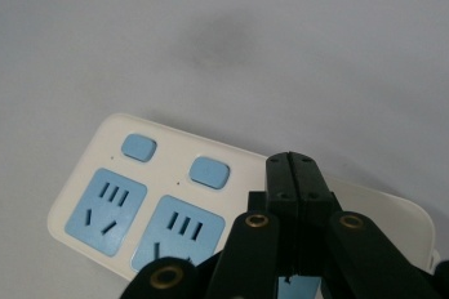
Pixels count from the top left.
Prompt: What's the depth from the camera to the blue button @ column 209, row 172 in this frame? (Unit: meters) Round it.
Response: About 0.13 meters.

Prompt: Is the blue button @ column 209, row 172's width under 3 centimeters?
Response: yes

